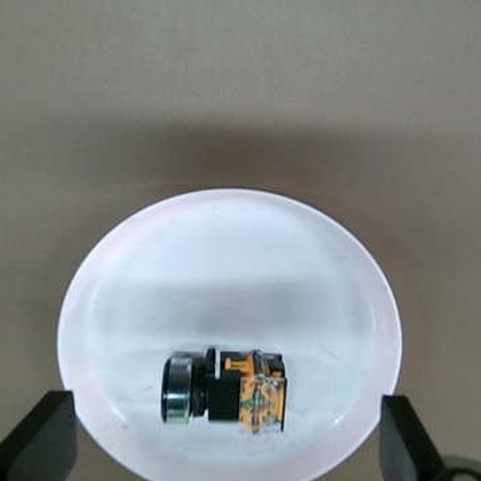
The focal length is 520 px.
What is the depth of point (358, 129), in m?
0.270
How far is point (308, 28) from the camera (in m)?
0.257
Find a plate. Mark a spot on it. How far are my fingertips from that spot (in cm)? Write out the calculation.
Where the fingertips would meet: at (232, 407), depth ≈ 16.4 cm
Plate: at (223, 269), depth ≈ 28.4 cm
Ahead = object depth - fingertip depth = 28.4 - 16.4 = 12.0 cm
Right of the fingertips ≈ -1.3 cm
Down from the fingertips ≈ -3.2 cm
Straight-line distance = sqrt(ahead^2 + right^2 + down^2) = sqrt(12.0^2 + (-1.3)^2 + (-3.2)^2) = 12.5 cm
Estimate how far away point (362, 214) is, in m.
0.281
